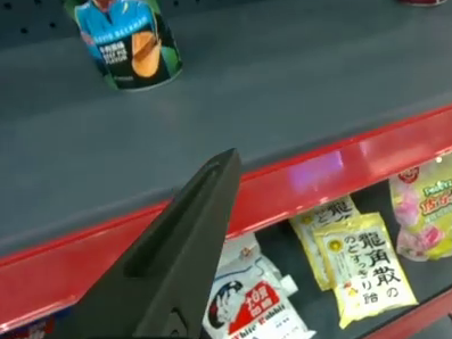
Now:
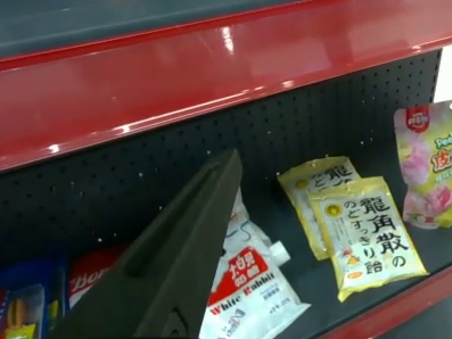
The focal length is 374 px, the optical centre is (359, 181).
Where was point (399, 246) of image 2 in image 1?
[392, 278]
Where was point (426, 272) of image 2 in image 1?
[416, 302]
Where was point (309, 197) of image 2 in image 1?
[313, 232]
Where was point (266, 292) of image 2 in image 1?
[278, 322]
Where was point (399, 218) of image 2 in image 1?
[393, 252]
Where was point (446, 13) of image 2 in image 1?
[423, 139]
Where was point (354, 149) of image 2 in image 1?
hidden
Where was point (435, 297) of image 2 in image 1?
[424, 323]
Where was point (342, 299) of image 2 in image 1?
[343, 327]
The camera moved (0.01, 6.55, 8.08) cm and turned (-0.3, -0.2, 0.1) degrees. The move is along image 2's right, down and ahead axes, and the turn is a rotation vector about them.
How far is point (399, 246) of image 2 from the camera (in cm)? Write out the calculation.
Same point in image 1: (392, 278)
Lens distortion: small
Without the rotation = (392, 278) rotated by (0.3, 0.2, -0.1) degrees = (393, 276)
Shift in y = 276 - 246 = 30 px
Pixels from centre = 276 - 181 = 95 px
Depth = (focal length * move down - pixels from centre * move ahead) / shift = (374 * 6.55 - 95 * 8.08) / 30 = (2449.7 - 767.6) / 30 = 1682.1 / 30 = 56.1 cm
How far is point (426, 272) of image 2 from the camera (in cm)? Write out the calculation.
Same point in image 1: (416, 302)
Lens distortion: small
Without the rotation = (416, 302) rotated by (0.3, 0.2, -0.1) degrees = (417, 300)
Shift in y = 300 - 272 = 28 px
Pixels from centre = 300 - 181 = 119 px
Depth = (focal length * move down - pixels from centre * move ahead) / shift = (374 * 6.55 - 119 * 8.08) / 28 = (2449.7 - 961.52) / 28 = 1488.18 / 28 = 53.1 cm
